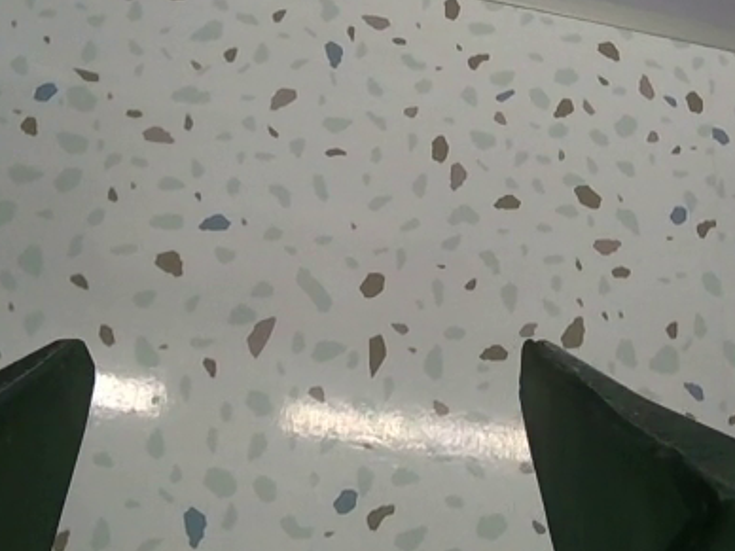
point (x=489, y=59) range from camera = 55.0 centimeters
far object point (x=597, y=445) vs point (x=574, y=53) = point (x=574, y=53)
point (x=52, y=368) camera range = 12.6 centimeters
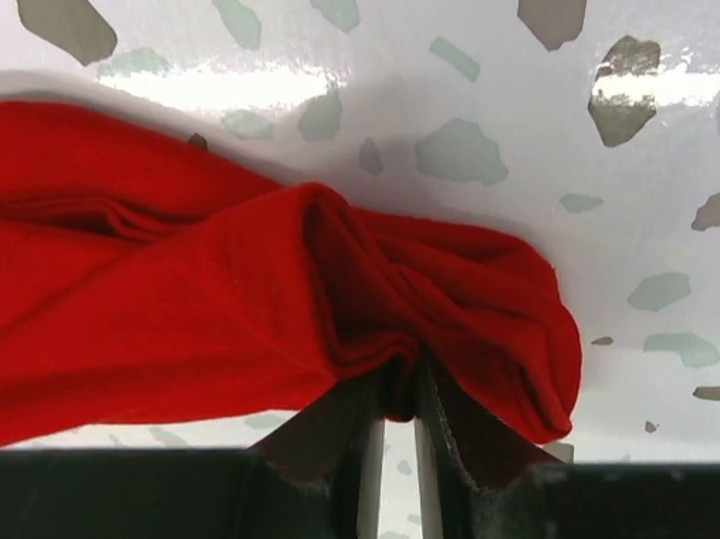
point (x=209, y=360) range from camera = 15.1 centimeters
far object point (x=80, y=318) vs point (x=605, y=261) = point (x=80, y=318)
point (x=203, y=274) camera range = 12.6 centimeters
